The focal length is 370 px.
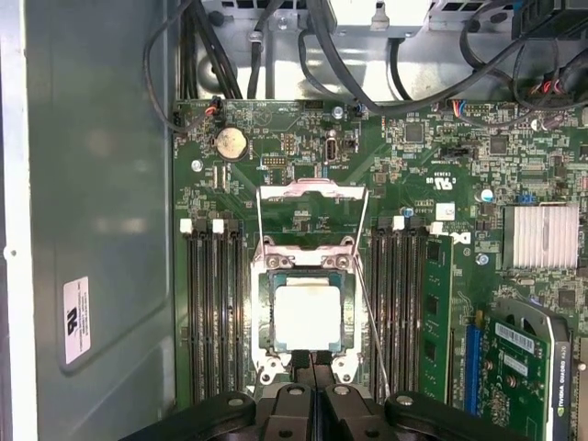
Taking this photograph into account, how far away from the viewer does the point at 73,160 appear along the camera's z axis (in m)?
0.135

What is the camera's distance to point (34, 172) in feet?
0.359

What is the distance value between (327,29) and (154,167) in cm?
12.5

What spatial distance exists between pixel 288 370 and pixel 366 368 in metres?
0.054

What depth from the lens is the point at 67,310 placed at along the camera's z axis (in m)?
0.133

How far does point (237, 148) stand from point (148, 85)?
0.064 m

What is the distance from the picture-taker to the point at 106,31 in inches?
6.30

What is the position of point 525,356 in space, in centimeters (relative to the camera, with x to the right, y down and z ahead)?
(12.7, 7.1, 19.5)

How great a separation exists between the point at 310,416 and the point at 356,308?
153mm

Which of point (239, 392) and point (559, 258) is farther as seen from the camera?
point (559, 258)

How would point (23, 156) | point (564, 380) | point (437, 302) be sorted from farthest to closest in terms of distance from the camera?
point (437, 302), point (564, 380), point (23, 156)

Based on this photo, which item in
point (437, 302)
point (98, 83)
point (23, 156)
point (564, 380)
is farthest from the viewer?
point (437, 302)

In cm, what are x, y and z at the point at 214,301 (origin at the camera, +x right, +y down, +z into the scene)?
(-5.3, 5.2, 24.8)

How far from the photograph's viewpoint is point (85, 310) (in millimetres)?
145

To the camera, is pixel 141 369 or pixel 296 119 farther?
pixel 296 119

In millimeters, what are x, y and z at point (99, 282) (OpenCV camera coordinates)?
(-82, 25, 155)

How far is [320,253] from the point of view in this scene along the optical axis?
0.796ft

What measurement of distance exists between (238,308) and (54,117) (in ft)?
0.535

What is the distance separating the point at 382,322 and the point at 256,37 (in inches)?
8.51

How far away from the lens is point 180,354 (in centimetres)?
25.1

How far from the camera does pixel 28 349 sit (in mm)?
100

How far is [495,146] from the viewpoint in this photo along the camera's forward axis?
246mm
